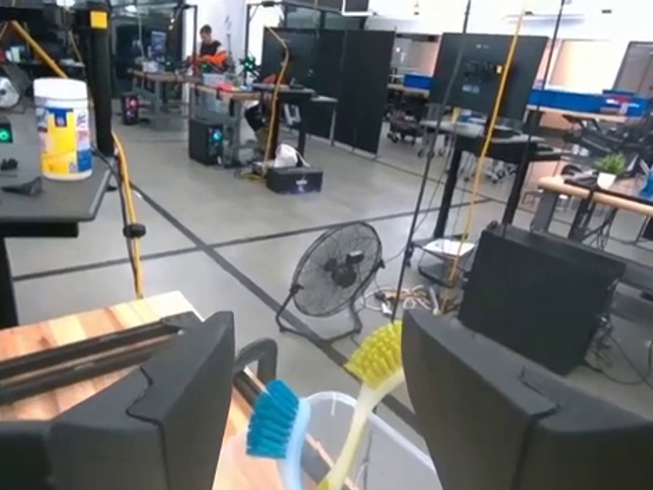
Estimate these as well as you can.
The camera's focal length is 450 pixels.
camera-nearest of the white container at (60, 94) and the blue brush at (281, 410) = the blue brush
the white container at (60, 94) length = 9 in
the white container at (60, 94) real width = 4 in
